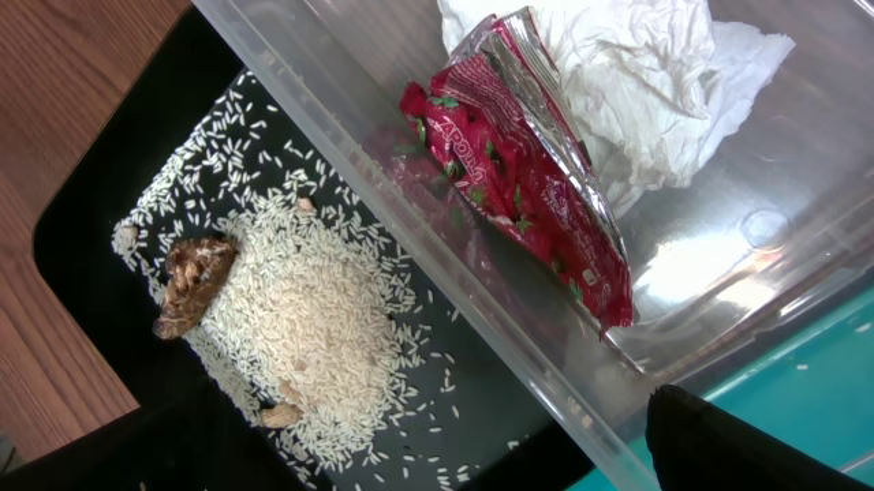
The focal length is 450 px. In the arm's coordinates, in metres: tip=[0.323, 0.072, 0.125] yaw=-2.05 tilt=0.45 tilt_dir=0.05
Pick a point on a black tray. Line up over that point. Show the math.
Black tray: pixel (195, 66)
Going straight down, the gripper lands at: (496, 297)
Offset right in the picture: about -0.155 m
Offset up in the picture: about 0.114 m
Picture right, in the arm's axes = (cos(yaw), sin(yaw)) = (cos(-2.05), sin(-2.05)) = (-0.461, -0.887)
Picture up, in the arm's axes = (-sin(yaw), cos(yaw)) = (0.887, -0.461)
Move = offset right * picture right + offset up * picture up = -0.155 * (-0.461, -0.887) + 0.114 * (0.887, -0.461) = (0.173, 0.085) m
Target = tip + move = (0.323, 0.072) + (0.173, 0.085) = (0.496, 0.157) m
Distance to move = sqrt(0.173^2 + 0.085^2) = 0.193 m
Lined up before the move (within 0.02 m)? 0.193 >= 0.02, so no
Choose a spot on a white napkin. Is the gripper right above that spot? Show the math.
White napkin: pixel (665, 70)
Going straight down, the gripper lands at: (496, 297)
Offset right in the picture: about 0.064 m
Offset up in the picture: about 0.095 m
Picture right, in the arm's axes = (cos(yaw), sin(yaw)) = (cos(-2.05), sin(-2.05)) = (-0.461, -0.887)
Picture up, in the arm's axes = (-sin(yaw), cos(yaw)) = (0.887, -0.461)
Move = offset right * picture right + offset up * picture up = 0.064 * (-0.461, -0.887) + 0.095 * (0.887, -0.461) = (0.055, -0.101) m
Target = tip + move = (0.323, 0.072) + (0.055, -0.101) = (0.378, -0.029) m
Distance to move = sqrt(0.055^2 + (-0.101)^2) = 0.115 m
Lined up (within 0.02 m)? 0.115 >= 0.02, so no
